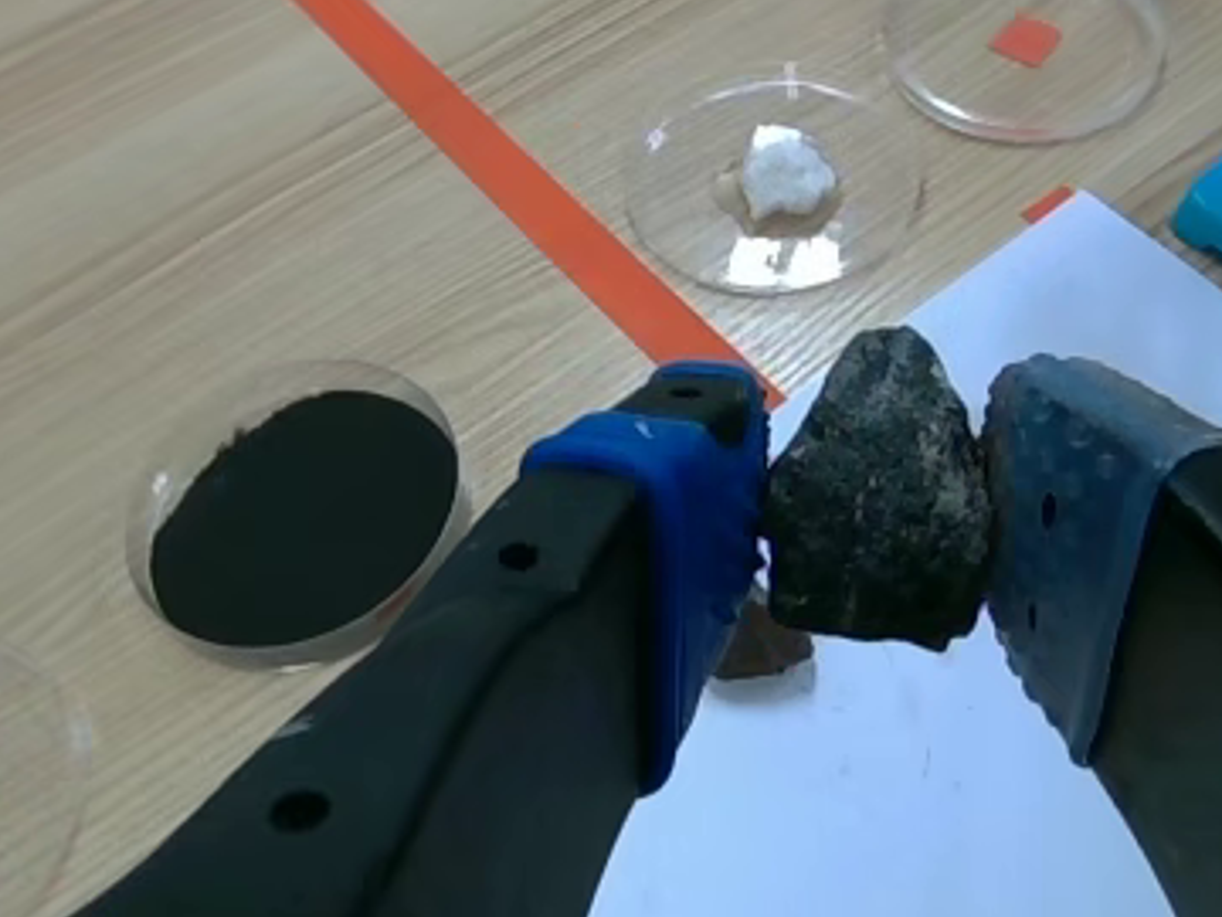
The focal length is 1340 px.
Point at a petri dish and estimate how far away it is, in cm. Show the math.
Position in the image: (1026, 45)
Edges: (887, 47), (1162, 47)
Size in pixels = 1162 − 887 = 275 px
Physical size ≈ 9.0 cm
Depth = focal length × physical size / size in pixels = 1340 × 9.0 / 275 = 43.9 cm
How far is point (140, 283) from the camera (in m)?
0.404
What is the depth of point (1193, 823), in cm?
10.6
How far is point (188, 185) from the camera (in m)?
0.427
